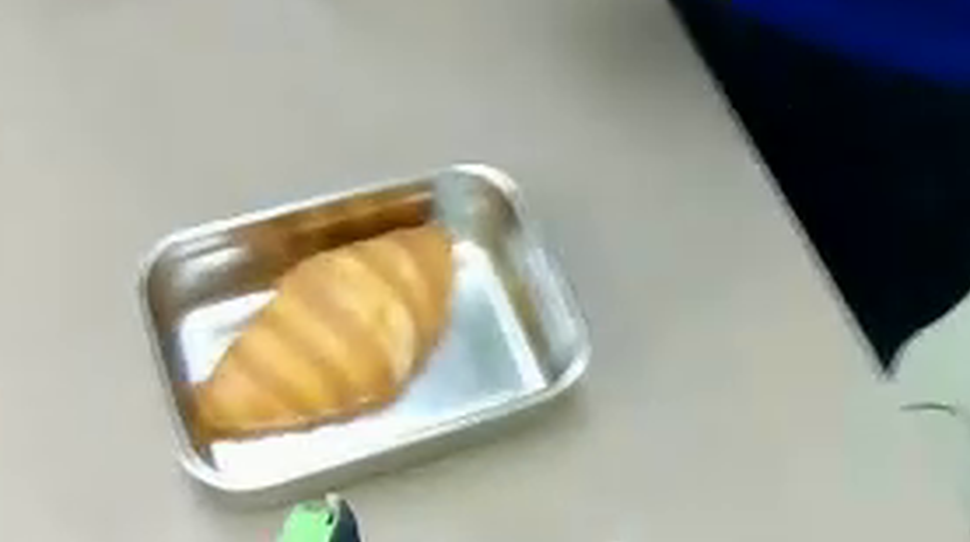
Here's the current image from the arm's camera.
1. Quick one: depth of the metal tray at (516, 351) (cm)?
about 60.8 cm
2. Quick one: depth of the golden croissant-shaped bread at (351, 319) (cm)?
about 55.7 cm
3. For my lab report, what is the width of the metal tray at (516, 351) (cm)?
about 12.7 cm
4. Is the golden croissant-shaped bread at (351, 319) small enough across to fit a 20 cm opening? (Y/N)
Y
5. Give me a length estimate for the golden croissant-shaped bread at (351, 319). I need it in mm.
about 110 mm
